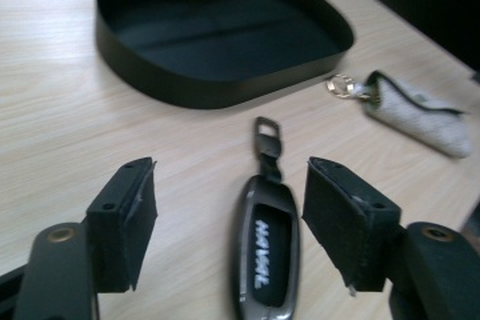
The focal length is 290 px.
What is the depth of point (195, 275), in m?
0.151
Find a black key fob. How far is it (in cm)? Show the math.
Location: (266, 250)
Edges: (238, 218), (296, 218)
Size in the image = 296 − 238 = 58 px
Real size ≈ 3.4 cm
Depth = focal length × real size / size in the image = 290 × 3.4 / 58 = 17.0 cm
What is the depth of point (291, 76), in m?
0.260
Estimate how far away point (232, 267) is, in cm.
15.2
